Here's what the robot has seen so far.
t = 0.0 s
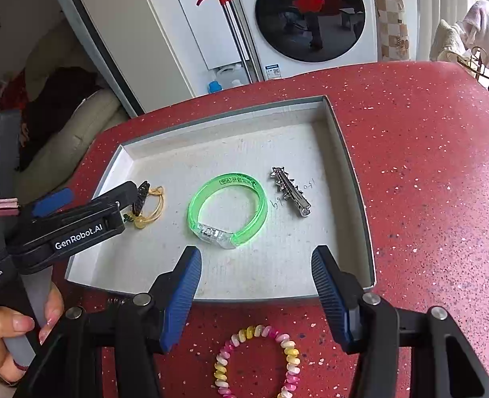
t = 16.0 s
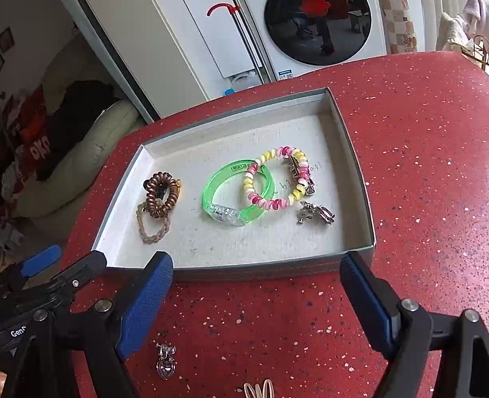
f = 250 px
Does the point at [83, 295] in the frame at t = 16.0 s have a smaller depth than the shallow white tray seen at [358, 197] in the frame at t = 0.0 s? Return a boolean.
False

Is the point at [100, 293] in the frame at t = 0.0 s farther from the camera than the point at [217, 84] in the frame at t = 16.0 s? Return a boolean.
False

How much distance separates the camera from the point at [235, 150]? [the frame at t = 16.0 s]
Around 306 millimetres

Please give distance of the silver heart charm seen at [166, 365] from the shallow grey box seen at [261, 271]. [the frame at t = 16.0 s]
Around 121 millimetres

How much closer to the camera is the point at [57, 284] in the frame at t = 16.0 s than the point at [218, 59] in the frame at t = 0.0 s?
968 millimetres

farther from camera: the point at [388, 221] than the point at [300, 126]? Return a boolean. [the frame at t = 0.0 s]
False

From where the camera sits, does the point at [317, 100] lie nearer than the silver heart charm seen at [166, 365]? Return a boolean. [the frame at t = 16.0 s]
False

